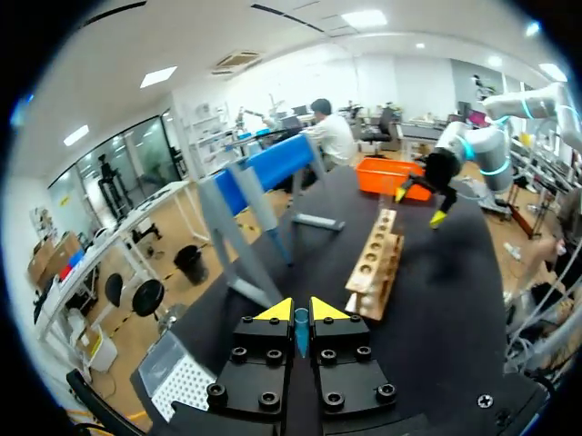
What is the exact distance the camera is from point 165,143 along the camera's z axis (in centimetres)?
419.7

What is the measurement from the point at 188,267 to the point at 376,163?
1515 millimetres

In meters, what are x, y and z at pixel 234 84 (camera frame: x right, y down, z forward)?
(-1.842, -3.992, 4.038)

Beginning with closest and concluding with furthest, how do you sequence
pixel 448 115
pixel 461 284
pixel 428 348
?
pixel 428 348, pixel 461 284, pixel 448 115

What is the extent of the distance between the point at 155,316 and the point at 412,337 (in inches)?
56.92

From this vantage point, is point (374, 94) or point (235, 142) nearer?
point (235, 142)

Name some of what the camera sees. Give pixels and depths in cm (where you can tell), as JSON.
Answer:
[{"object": "orange bin", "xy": [386, 174]}, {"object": "wooden rack", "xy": [377, 262], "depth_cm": 30.8}, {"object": "tip box", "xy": [182, 381]}]

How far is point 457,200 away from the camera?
0.544 metres

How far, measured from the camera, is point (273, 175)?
0.337 m

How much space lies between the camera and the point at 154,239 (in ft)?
7.778

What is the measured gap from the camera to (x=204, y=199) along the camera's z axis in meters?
0.248

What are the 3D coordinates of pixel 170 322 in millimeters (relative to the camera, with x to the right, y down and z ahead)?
(-1016, 741, 1125)

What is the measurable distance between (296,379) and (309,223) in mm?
424

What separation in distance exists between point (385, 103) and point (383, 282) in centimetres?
527.2

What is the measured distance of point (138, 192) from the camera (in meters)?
3.894

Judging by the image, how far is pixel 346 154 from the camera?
1.899 metres

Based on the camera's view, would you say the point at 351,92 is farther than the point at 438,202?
Yes

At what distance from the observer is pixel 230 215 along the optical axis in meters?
0.262
